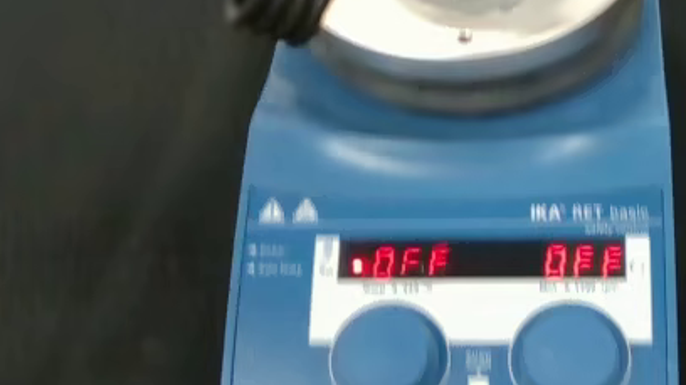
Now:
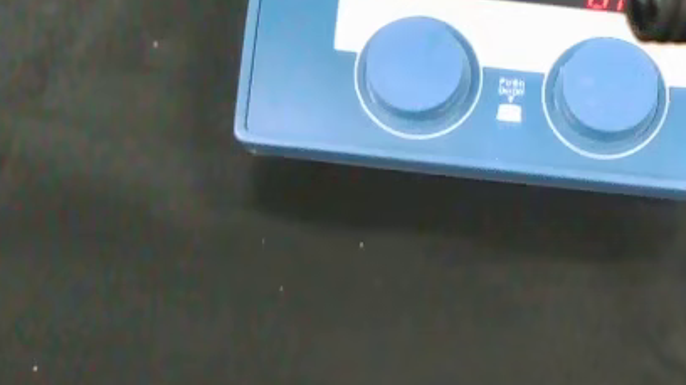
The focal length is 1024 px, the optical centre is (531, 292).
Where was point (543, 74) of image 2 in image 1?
[508, 344]
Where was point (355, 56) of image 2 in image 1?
[329, 348]
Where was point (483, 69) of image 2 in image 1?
[450, 347]
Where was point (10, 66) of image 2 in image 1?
[12, 382]
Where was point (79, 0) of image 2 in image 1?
[76, 310]
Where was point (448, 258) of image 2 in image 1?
out of view
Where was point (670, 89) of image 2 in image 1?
[631, 347]
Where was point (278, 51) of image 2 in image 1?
[256, 350]
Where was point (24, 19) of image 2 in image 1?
[25, 334]
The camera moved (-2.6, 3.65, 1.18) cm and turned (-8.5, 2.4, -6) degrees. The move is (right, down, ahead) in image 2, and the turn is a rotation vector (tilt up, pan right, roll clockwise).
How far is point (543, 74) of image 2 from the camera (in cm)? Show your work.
Match in image 1: (508, 344)
Lens distortion: small
Corrected for the turn = (508, 344) rotated by (8.5, -2.4, 6) degrees = (468, 187)
Disparity in y = 187 - 74 = 113 px
Pixels from centre = 187 - 292 = -105 px
Depth = (focal length * move down - pixels from centre * move ahead) / disparity = (1024 * 3.65 - (-105) * 1.18) / 113 = (3737.6 - (-123.9)) / 113 = 3861.5 / 113 = 34.2 cm
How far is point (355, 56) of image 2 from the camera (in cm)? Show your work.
Match in image 1: (329, 348)
Lens distortion: small
Corrected for the turn = (329, 348) rotated by (8.5, -2.4, 6) degrees = (286, 172)
Disparity in y = 172 - 56 = 116 px
Pixels from centre = 172 - 292 = -120 px
Depth = (focal length * move down - pixels from centre * move ahead) / disparity = (1024 * 3.65 - (-120) * 1.18) / 116 = (3737.6 - (-141.6)) / 116 = 3879.2 / 116 = 33.4 cm
